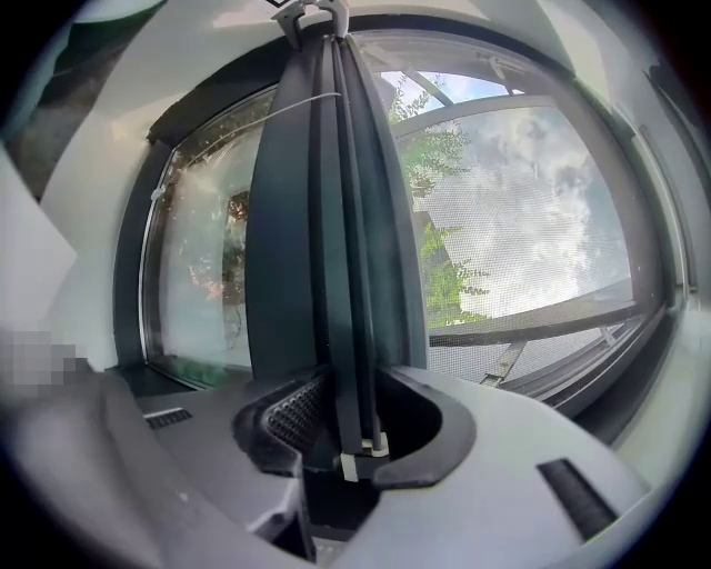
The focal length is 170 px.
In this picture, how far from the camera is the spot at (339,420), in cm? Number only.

9.1

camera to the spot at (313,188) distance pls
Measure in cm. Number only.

12.7

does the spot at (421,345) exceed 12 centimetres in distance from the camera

No.

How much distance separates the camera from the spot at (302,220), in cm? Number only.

12.3

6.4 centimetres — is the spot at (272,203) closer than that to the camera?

No.

